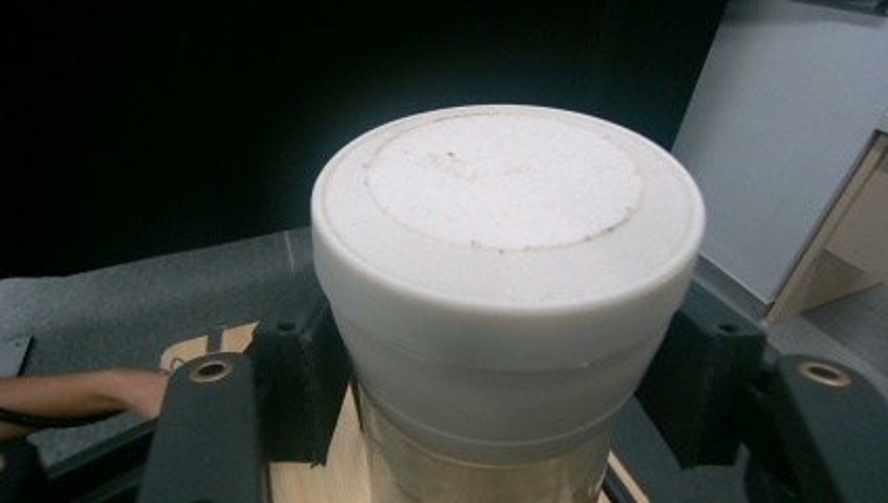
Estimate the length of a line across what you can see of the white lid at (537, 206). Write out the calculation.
Physical size ≈ 5.6 cm
Edge pixels: (315, 206), (702, 206)
Apparent size = 702 - 315 = 387 px
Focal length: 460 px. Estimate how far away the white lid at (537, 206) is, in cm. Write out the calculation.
Depth = focal length * physical size / apparent size = 460 * 5.6 / 387 = 6.7 cm
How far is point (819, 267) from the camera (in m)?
1.39
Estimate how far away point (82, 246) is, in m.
1.37
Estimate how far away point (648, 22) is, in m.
1.30
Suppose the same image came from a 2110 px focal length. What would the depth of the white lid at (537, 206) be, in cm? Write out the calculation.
Depth = focal length * physical size / apparent size = 2110 * 5.6 / 387 = 30.5 cm
